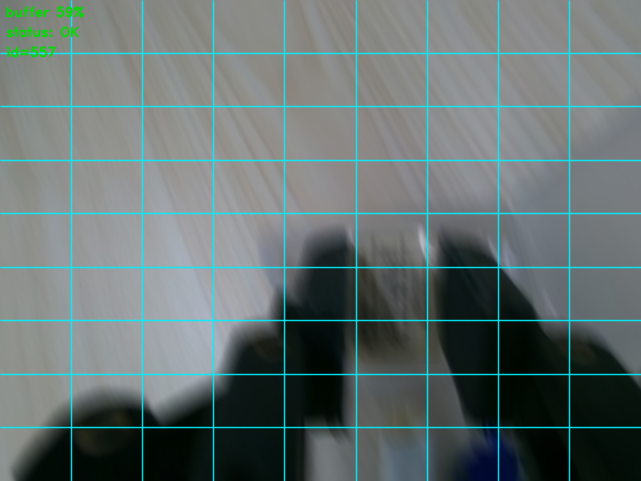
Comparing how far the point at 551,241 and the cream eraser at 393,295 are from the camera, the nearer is the cream eraser at 393,295.
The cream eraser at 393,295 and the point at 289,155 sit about 3.2 inches from each other.
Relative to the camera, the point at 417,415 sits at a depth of 4.4 inches.
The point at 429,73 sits 6.4 inches from the camera.
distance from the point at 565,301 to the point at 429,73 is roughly 3.8 inches
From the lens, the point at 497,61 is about 6.3 inches away.
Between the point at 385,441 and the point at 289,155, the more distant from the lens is the point at 289,155.
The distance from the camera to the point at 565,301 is 4.9 inches.
